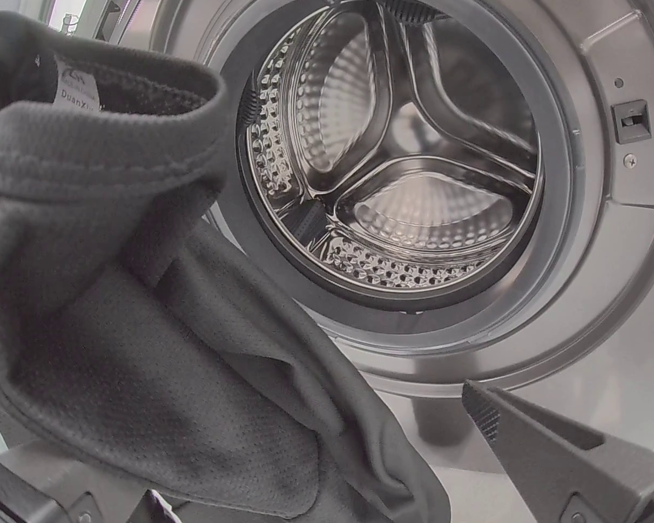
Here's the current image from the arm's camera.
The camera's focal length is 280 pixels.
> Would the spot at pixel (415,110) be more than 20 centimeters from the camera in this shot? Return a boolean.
true
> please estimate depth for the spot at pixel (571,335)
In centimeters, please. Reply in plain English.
The distance from the camera to the spot at pixel (571,335) is 17.1 centimeters.
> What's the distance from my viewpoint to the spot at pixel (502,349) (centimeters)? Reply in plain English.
The spot at pixel (502,349) lies at roughly 20.9 centimeters from the camera.
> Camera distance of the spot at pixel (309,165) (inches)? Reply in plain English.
In camera coordinates, the spot at pixel (309,165) has a depth of 21.9 inches.
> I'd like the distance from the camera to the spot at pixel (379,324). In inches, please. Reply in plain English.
From the viewpoint of this photo, the spot at pixel (379,324) is 11.5 inches away.
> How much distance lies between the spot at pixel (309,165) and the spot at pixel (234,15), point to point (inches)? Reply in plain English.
Measured in 3D, the distance from the spot at pixel (309,165) to the spot at pixel (234,15) is 16.0 inches.
